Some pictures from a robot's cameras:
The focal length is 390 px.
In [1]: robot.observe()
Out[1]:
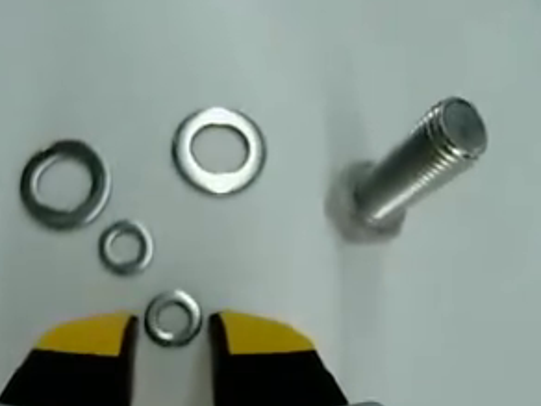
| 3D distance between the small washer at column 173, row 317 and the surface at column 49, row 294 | 0.044 meters |
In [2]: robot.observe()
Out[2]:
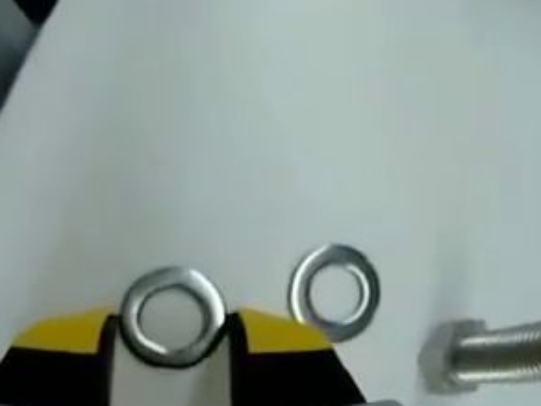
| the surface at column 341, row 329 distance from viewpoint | 0.139 meters |
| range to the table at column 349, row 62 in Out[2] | 0.185 meters |
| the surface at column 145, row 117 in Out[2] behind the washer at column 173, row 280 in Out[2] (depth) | 0.020 meters |
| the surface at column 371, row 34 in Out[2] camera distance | 0.196 meters |
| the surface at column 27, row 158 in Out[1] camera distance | 0.131 meters |
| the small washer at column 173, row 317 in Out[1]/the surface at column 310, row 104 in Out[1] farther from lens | The surface at column 310, row 104 in Out[1] |
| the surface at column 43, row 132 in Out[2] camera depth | 0.138 meters |
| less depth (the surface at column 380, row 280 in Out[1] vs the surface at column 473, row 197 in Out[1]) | The surface at column 380, row 280 in Out[1] |
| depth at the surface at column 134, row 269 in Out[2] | 0.130 meters |
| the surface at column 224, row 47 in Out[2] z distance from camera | 0.172 meters |
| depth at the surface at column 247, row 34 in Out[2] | 0.177 meters |
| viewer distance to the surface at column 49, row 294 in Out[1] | 0.119 meters |
